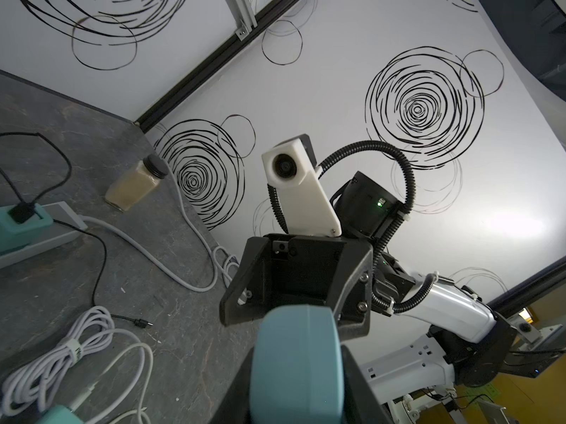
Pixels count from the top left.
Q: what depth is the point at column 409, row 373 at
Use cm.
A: It's 39.3 centimeters away.
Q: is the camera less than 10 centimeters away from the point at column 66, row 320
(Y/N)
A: N.
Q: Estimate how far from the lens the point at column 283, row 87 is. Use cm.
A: It's 70.1 centimeters away.
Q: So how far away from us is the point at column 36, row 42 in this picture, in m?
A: Roughly 0.438 meters from the viewpoint.
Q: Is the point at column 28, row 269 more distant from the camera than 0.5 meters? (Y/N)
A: N.
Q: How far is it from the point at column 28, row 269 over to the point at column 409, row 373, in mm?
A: I get 552 millimeters.
